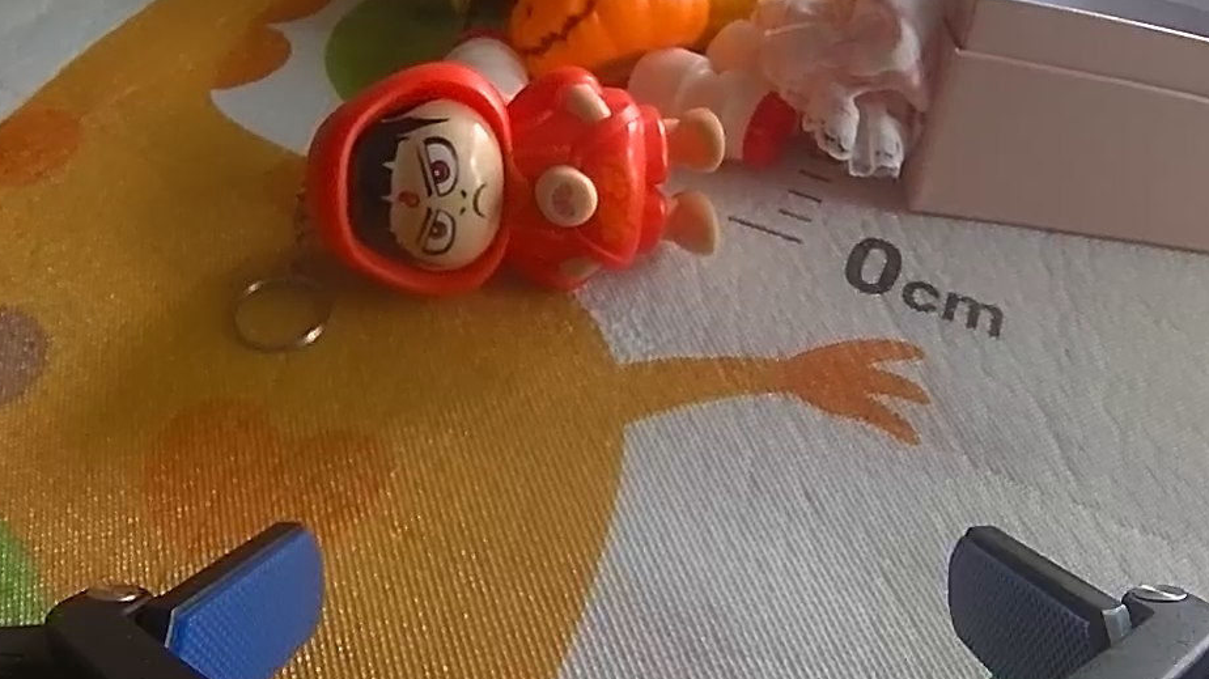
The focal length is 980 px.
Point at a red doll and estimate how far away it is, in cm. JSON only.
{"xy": [436, 179], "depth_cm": 20.1}
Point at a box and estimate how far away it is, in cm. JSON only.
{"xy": [1156, 67], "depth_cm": 22.7}
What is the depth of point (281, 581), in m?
0.115
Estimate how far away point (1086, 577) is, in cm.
18.1
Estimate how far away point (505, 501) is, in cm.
18.7
